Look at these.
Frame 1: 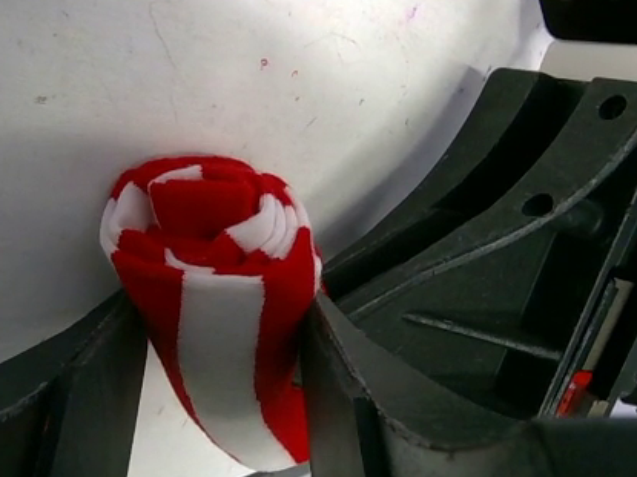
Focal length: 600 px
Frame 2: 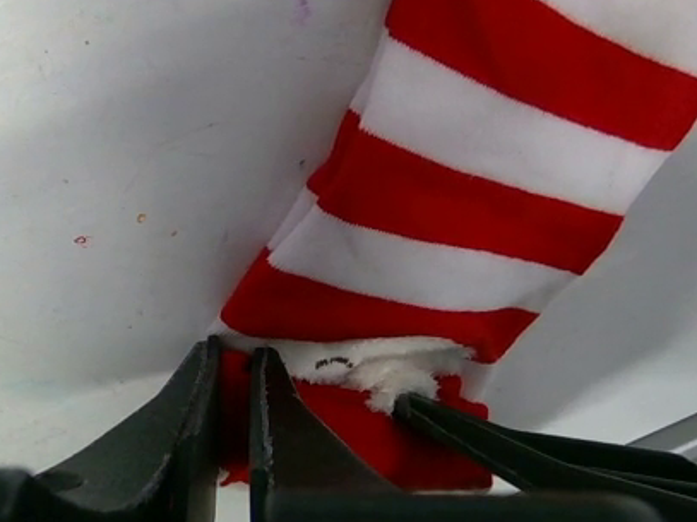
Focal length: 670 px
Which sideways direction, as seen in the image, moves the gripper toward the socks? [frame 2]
right
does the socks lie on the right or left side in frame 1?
left
